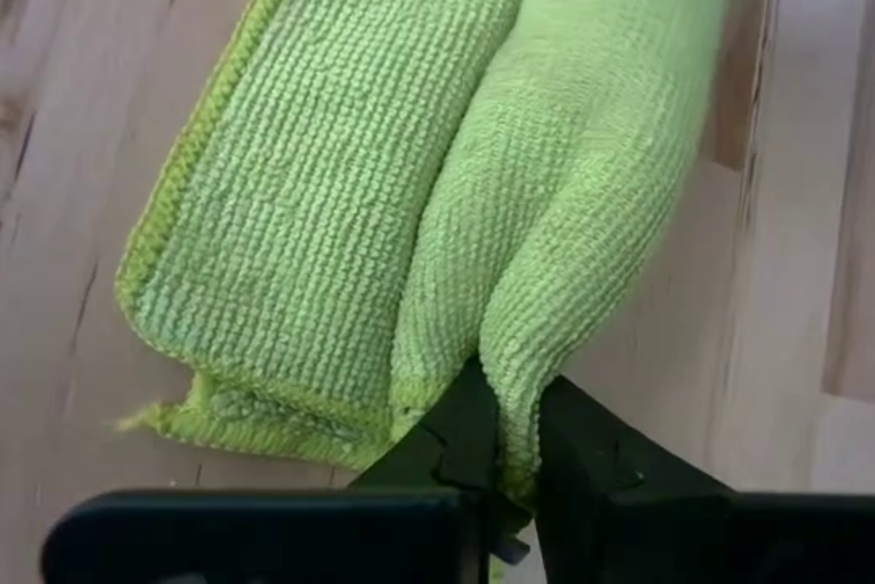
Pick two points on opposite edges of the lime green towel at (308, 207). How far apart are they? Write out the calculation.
True size ~ 4.1 cm
Opposite edges: (166, 165), (412, 238)
Size in the image = sqrt((412 - 166)**2 + (238 - 165)**2) = 257 px
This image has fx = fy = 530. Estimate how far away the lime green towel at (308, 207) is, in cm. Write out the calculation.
Distance = focal length * true size / size in the image = 530 * 4.1 / 257 = 8.5 cm
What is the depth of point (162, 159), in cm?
8.1
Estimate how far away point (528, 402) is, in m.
0.086
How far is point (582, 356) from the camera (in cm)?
11.0
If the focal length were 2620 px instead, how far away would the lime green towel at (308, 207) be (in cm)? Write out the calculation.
Distance = focal length * true size / size in the image = 2620 * 4.1 / 257 = 41.8 cm
